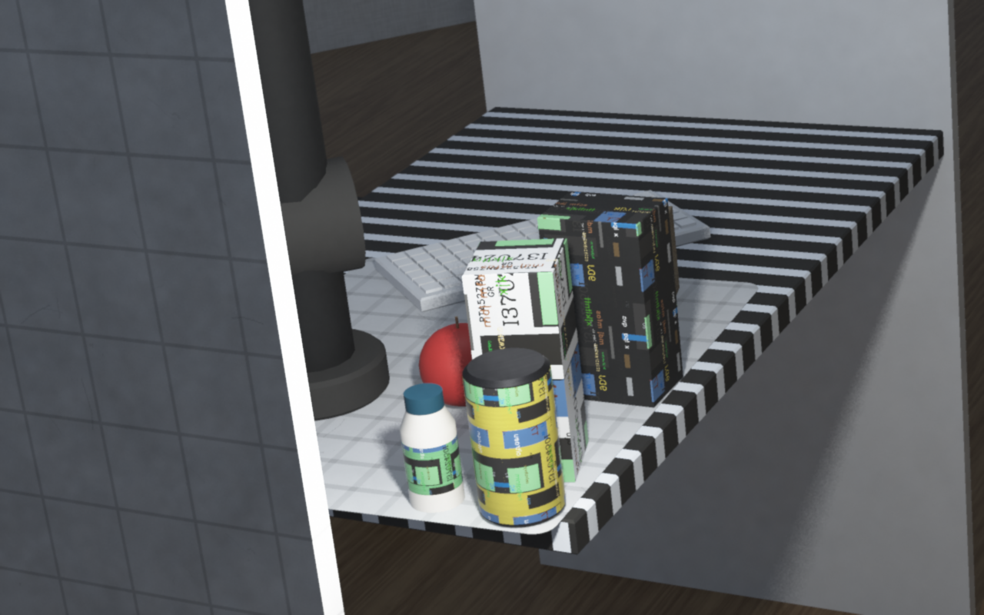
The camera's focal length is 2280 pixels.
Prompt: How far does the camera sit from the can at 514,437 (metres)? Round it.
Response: 1.7

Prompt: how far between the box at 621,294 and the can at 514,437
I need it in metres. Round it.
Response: 0.2

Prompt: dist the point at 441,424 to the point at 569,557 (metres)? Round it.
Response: 1.2

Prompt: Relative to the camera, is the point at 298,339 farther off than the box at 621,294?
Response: nope

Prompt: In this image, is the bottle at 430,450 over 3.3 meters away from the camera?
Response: nope

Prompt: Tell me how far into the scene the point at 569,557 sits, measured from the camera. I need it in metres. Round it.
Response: 2.9

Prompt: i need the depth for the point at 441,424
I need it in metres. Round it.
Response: 1.7

